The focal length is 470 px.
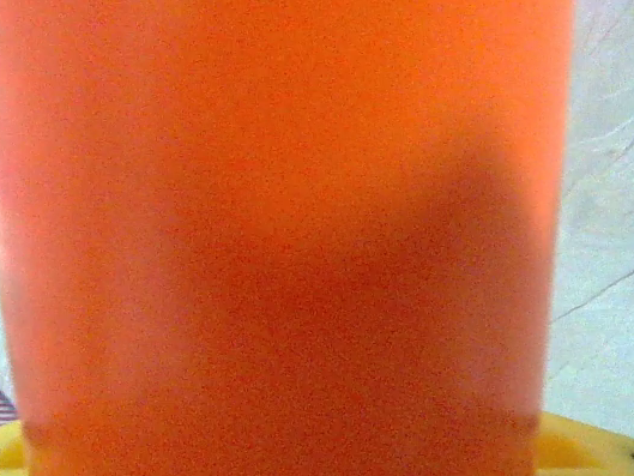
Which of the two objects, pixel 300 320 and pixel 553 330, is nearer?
pixel 300 320

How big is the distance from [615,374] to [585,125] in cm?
7.5

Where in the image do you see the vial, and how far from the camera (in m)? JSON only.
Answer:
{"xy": [270, 228], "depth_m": 0.046}

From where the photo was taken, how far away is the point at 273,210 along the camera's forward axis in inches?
1.80

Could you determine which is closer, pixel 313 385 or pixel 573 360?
pixel 313 385

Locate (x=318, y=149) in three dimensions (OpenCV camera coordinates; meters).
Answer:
(0.000, -0.009, 0.046)

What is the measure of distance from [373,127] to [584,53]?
0.10 meters

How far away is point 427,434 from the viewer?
51 millimetres

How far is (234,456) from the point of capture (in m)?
0.05

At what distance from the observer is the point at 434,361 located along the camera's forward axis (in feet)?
0.17

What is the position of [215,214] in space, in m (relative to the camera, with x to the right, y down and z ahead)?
(-0.010, -0.002, 0.045)

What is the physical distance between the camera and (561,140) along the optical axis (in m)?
0.13

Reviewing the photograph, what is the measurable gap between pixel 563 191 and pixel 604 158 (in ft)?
0.04

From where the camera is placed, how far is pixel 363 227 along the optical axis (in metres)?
0.05

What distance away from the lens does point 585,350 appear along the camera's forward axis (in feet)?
0.48

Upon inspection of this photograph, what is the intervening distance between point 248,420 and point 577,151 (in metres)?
0.12

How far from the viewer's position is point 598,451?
0.07 m

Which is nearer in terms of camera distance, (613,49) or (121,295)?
(121,295)
